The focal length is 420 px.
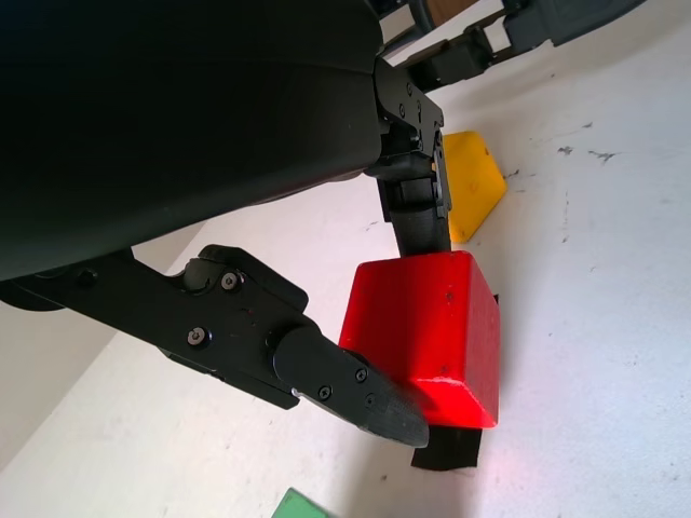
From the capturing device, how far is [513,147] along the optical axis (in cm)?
29.8

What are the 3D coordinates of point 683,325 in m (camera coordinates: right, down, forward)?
(0.122, 0.025, 0.151)

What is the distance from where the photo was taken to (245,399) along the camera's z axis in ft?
0.952

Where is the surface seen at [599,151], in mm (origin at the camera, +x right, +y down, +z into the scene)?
(146, -60, 240)

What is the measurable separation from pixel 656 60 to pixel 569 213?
0.435ft

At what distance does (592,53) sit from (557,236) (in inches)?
7.61

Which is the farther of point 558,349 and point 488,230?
point 488,230

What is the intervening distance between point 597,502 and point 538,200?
0.161m

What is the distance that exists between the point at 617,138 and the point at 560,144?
0.112ft

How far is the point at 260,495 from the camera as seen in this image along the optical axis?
220 mm

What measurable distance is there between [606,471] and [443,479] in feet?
0.191

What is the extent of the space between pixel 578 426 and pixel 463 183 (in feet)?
0.457

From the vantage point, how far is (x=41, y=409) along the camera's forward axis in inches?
22.26

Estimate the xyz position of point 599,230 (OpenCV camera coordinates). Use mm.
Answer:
(123, -12, 202)

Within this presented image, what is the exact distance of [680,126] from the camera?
0.215 metres

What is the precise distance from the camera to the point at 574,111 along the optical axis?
28.1 cm

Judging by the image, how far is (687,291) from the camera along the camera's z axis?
158 millimetres

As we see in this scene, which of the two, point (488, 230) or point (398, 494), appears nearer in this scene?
point (398, 494)

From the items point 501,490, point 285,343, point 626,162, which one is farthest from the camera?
point 626,162

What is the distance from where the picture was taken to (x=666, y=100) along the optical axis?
234 millimetres

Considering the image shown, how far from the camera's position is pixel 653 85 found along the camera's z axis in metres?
0.249

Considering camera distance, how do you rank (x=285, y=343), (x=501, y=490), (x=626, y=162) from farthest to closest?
(x=626, y=162), (x=501, y=490), (x=285, y=343)
